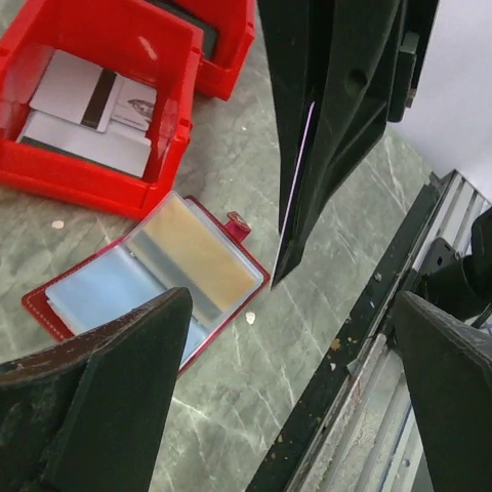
Question: camera fixed. does the card move left or right to get centred horizontally?
Options: right | left
Answer: right

Question: Given a maximum fingertip travel of 18cm, is the red bin @ (126, 36) within reach of the gripper?
Options: Yes | No
Answer: No

